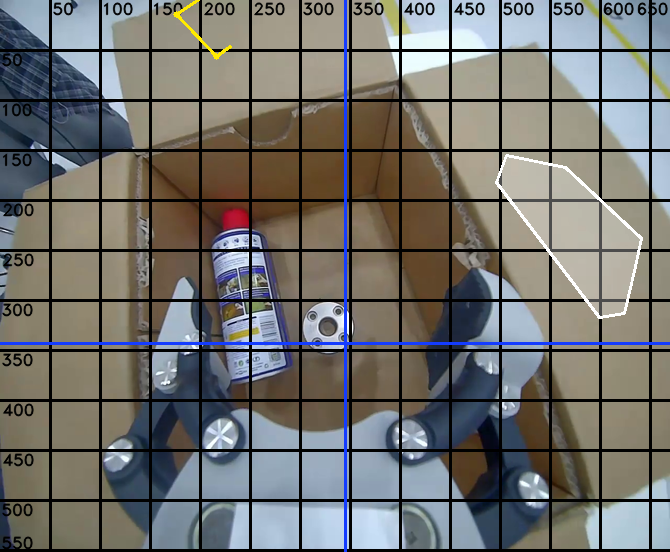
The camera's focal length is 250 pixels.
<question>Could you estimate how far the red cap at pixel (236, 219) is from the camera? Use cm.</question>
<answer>From the viewpoint of this photo, the red cap at pixel (236, 219) is 29.2cm away.</answer>
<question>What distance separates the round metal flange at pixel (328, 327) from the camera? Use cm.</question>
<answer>Seen from the camera, the round metal flange at pixel (328, 327) lies at a depth of 28.6cm.</answer>
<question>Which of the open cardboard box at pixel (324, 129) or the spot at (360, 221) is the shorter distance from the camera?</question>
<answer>When the open cardboard box at pixel (324, 129) and the spot at (360, 221) are compared by distance to the camera, the closer is the open cardboard box at pixel (324, 129).</answer>
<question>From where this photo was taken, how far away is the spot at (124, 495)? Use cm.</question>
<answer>The spot at (124, 495) appears at a camera distance of 6.1cm.</answer>
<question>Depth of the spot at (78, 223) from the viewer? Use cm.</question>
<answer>The spot at (78, 223) is at a depth of 18.0cm.</answer>
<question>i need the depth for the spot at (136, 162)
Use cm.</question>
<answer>Relative to the camera, the spot at (136, 162) sits at a depth of 19.7cm.</answer>
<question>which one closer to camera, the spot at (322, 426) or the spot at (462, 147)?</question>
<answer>Depth-wise, of the spot at (322, 426) and the spot at (462, 147), the nearer is the spot at (462, 147).</answer>
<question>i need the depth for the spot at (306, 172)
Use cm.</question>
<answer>From the lens, the spot at (306, 172) is about 26.4cm away.</answer>
